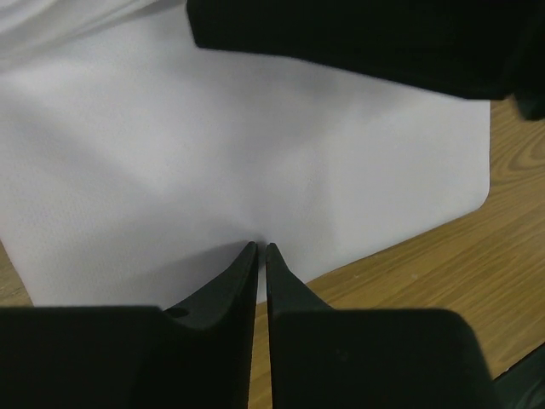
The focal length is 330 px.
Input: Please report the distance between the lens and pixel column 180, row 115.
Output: 12.5 centimeters
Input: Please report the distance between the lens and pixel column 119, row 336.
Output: 3.2 centimeters
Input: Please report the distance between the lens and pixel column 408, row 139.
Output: 16.4 centimeters
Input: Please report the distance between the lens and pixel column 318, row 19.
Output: 7.4 centimeters
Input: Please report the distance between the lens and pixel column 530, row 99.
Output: 6.1 centimeters
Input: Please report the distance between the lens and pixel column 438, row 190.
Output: 18.2 centimeters
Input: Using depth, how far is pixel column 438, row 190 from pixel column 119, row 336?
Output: 18.4 centimeters
